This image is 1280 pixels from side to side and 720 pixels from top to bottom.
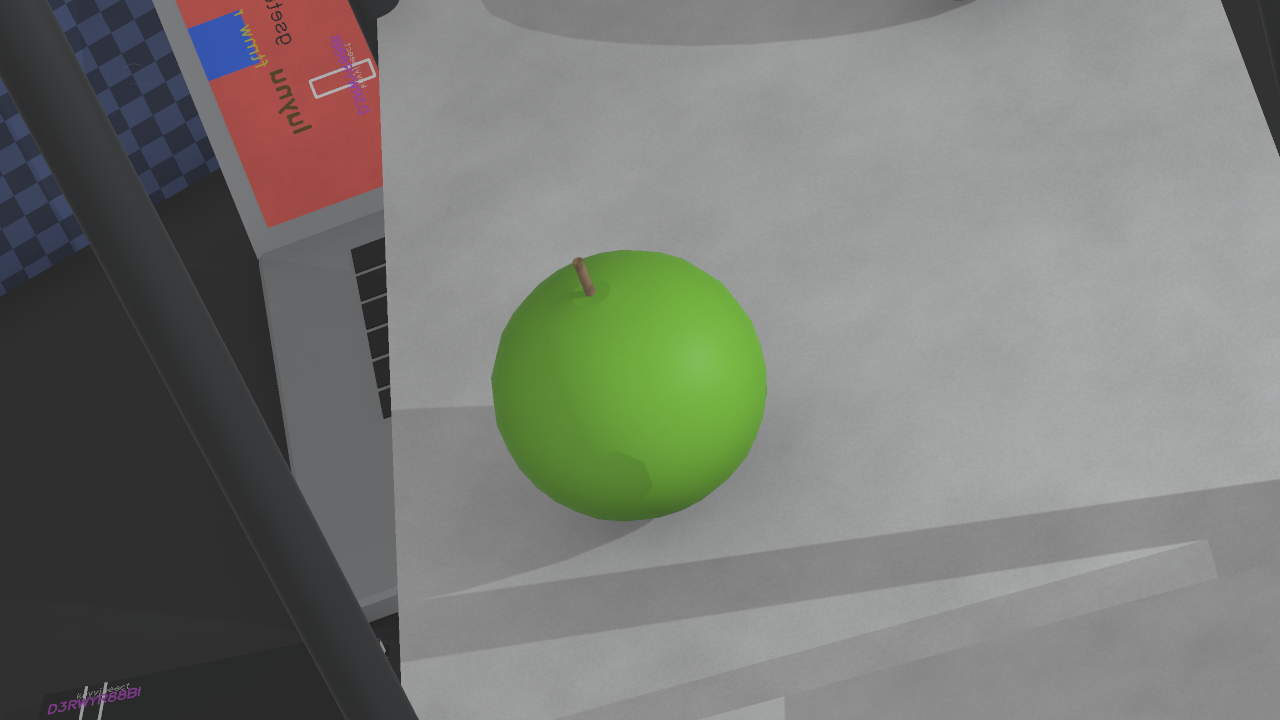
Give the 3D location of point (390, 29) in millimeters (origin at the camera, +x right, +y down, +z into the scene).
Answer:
(-74, -98, 1008)

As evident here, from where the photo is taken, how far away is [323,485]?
4.236 feet

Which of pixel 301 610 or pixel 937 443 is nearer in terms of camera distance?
pixel 301 610

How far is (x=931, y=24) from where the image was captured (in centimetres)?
93.0

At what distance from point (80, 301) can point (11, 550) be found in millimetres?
148

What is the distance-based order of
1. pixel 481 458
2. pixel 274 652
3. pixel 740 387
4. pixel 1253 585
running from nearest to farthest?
pixel 740 387 → pixel 481 458 → pixel 1253 585 → pixel 274 652

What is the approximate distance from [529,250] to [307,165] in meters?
0.508

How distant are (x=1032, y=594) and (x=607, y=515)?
4.07 inches

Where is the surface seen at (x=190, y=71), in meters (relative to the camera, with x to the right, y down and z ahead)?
(-0.184, -0.118, 1.391)

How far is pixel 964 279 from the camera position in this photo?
84.8 cm

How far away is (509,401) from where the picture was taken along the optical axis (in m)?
0.793

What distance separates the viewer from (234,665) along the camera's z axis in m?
1.234

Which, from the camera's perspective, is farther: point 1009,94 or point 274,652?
point 274,652

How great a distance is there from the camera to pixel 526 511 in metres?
0.833

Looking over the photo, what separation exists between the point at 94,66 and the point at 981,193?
2.146 feet

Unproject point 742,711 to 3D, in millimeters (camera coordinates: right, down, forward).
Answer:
(34, 118, 1139)

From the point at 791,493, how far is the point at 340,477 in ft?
1.656

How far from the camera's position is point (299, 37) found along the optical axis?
54.68 inches

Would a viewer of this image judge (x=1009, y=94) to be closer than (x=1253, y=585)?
Yes

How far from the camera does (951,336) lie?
83.4 centimetres

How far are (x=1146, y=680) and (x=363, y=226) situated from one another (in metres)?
0.446

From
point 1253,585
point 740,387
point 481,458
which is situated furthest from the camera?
point 1253,585

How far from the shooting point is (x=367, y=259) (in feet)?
4.547
